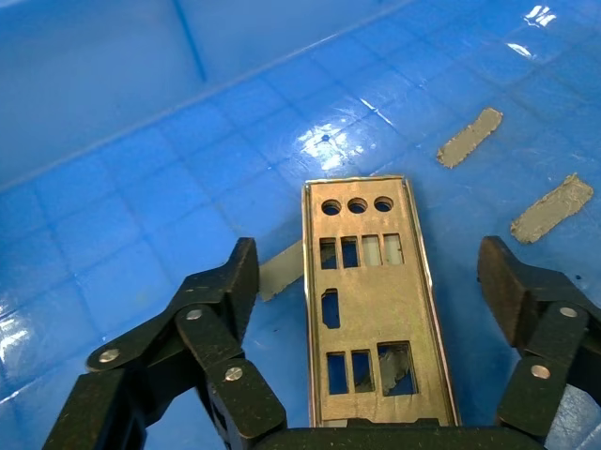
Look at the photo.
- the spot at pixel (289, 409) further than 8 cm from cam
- Yes
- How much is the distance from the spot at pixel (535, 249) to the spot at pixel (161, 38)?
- About 20.3 cm
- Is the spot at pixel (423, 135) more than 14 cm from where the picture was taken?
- Yes
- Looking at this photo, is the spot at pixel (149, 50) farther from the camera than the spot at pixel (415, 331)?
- Yes
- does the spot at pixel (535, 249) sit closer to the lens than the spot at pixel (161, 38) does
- Yes
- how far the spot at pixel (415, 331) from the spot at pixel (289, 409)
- About 5.4 cm
